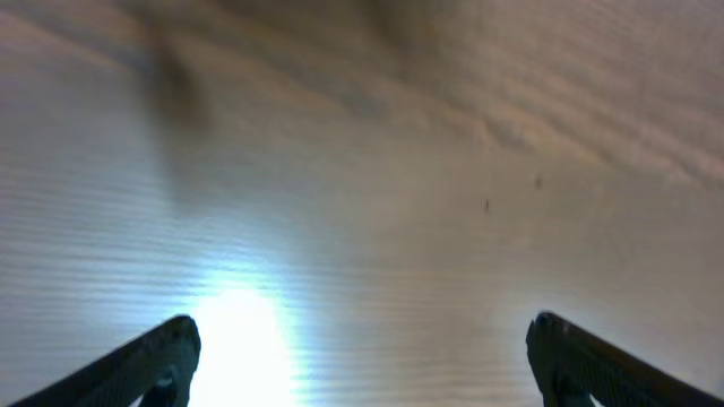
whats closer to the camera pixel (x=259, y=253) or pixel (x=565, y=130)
Pixel (x=259, y=253).
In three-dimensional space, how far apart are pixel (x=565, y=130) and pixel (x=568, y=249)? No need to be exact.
3 inches.
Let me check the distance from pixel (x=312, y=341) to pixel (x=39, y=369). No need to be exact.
5 inches.
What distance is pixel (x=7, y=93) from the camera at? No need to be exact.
5 inches.
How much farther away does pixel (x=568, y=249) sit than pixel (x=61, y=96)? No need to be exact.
4 inches.
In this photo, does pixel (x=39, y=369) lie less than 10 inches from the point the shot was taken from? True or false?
True.
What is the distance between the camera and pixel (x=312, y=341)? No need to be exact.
8 inches.
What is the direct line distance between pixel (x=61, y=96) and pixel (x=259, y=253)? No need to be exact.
4 inches.
